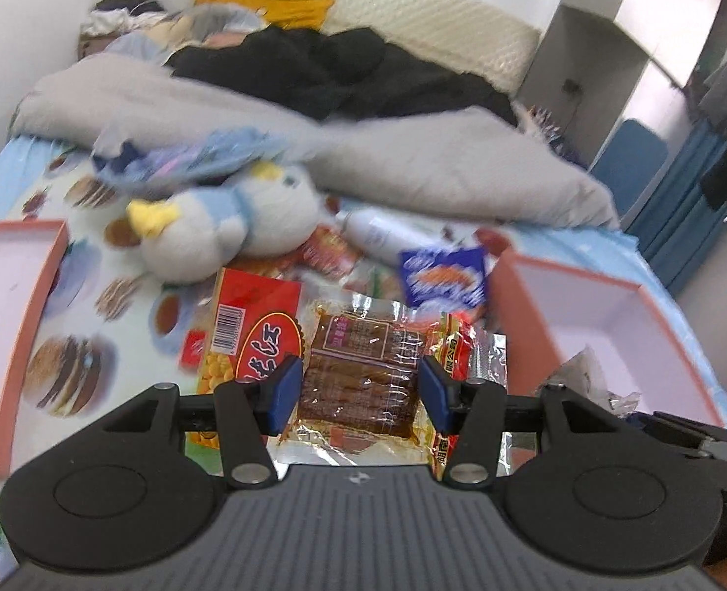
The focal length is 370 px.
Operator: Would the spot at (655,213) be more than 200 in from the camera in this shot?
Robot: Nope
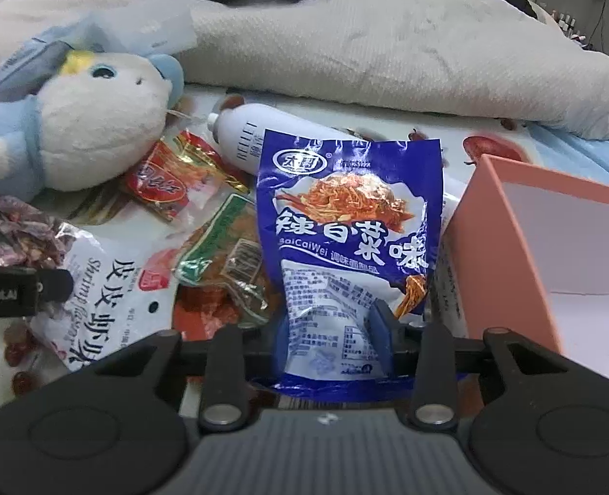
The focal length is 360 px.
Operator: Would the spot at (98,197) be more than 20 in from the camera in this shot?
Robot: Nope
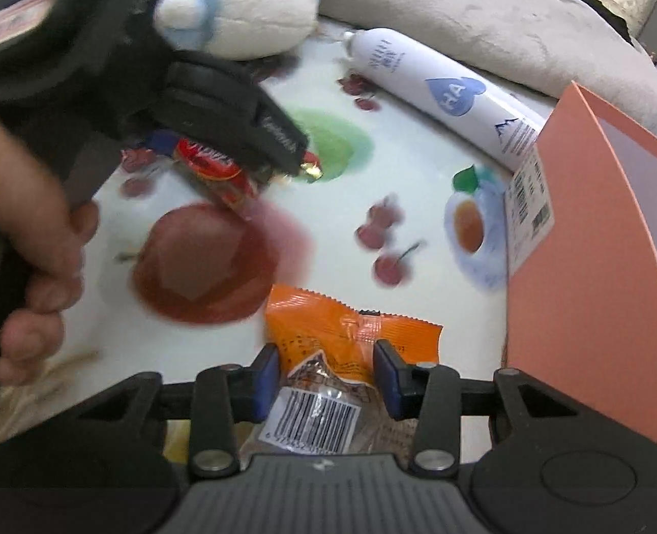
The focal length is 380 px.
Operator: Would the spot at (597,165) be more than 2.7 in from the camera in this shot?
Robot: Yep
